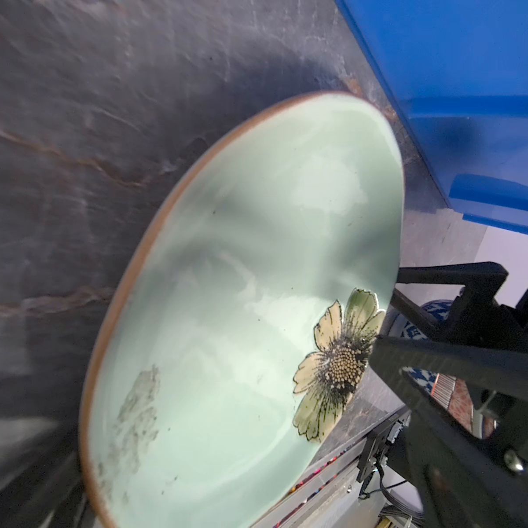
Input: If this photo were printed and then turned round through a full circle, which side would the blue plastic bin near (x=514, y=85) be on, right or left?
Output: right
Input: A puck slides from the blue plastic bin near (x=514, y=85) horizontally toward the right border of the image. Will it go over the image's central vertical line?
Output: no
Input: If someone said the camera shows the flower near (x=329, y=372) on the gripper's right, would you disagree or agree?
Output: agree
